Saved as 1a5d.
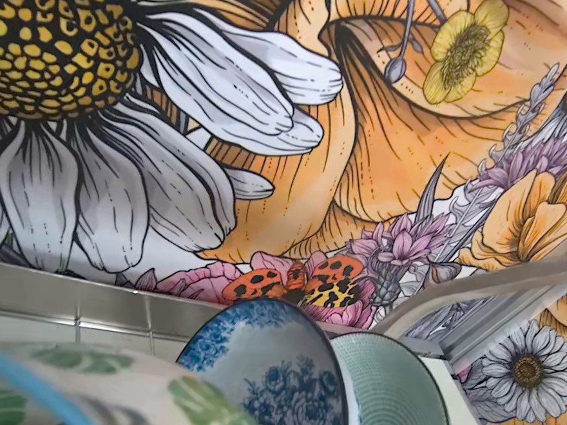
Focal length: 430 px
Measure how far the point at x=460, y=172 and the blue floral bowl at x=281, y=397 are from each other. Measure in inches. That's roughly 9.8in.
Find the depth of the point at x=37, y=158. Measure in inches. About 10.3in.
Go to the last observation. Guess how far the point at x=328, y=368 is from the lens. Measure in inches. The camera is 8.0in from the point at x=328, y=368.
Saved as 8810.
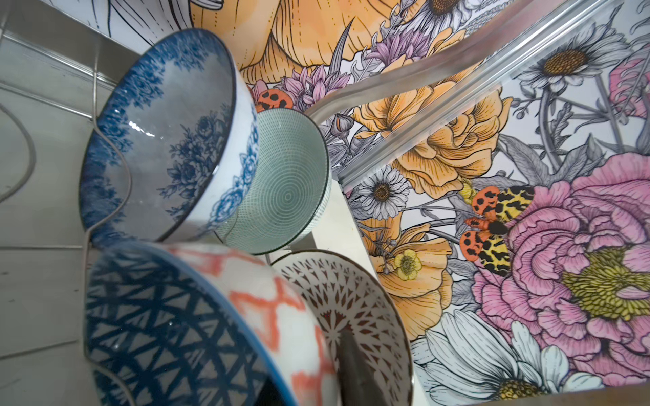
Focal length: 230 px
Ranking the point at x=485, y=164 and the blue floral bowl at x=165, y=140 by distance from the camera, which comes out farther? The point at x=485, y=164, it's more distant.
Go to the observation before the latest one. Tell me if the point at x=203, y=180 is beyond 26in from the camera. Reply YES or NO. NO
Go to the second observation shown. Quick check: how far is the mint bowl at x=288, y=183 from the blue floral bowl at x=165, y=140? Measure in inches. Straight line: 3.6in.
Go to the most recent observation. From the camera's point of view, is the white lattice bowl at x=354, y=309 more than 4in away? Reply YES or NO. YES
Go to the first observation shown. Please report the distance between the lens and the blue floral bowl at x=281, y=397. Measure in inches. About 9.0in from the camera.
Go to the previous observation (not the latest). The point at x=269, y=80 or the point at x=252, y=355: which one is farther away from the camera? The point at x=269, y=80 is more distant.
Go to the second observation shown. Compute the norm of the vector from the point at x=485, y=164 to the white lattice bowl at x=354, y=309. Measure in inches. About 17.2in apart.
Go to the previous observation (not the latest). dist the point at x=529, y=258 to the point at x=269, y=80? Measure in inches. 16.8in
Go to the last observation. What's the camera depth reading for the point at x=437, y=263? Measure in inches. I'd say 18.6in.
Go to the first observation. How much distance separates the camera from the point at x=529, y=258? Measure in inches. The depth is 20.6in.
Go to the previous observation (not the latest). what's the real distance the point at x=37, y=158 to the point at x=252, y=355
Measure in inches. Best guess: 6.2in.
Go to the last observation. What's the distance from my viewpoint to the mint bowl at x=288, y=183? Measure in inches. Its depth is about 7.0in.
